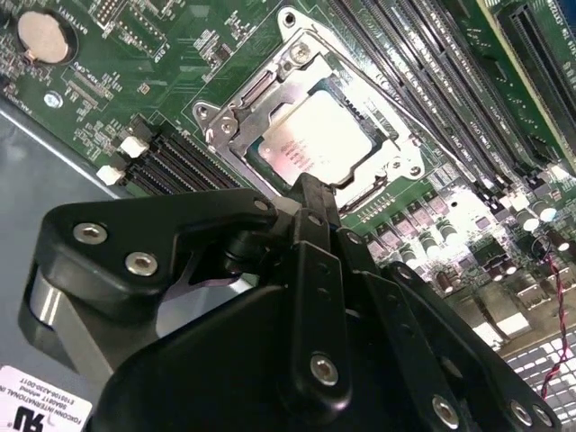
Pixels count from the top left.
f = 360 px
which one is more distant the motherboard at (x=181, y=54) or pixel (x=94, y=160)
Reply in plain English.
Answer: Pixel (x=94, y=160), it's more distant.
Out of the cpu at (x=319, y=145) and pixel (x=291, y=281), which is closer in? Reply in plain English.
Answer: It's pixel (x=291, y=281).
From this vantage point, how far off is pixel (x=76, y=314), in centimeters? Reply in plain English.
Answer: It's about 6.7 cm away.
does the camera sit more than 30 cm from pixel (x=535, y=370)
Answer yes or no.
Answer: no
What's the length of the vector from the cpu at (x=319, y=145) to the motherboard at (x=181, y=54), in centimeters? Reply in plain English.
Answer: I'd say 7.4 cm.
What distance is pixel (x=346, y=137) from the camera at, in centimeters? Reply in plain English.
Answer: 16.7 cm or so.
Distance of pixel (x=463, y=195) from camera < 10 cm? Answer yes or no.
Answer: no
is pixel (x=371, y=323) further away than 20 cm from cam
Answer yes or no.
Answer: no
